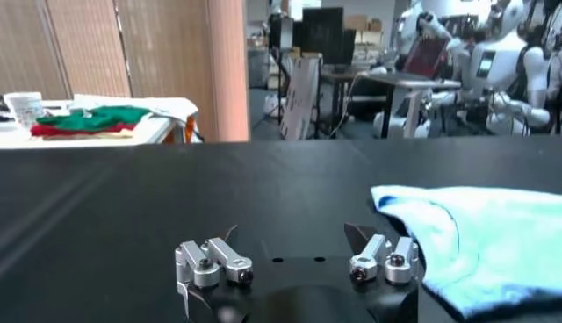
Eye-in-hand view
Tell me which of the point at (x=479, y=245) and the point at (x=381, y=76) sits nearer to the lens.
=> the point at (x=479, y=245)
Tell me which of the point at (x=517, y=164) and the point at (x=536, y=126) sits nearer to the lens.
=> the point at (x=517, y=164)
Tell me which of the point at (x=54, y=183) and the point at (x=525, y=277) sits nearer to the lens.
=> the point at (x=525, y=277)
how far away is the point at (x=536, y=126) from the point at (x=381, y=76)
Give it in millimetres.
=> ~928 mm
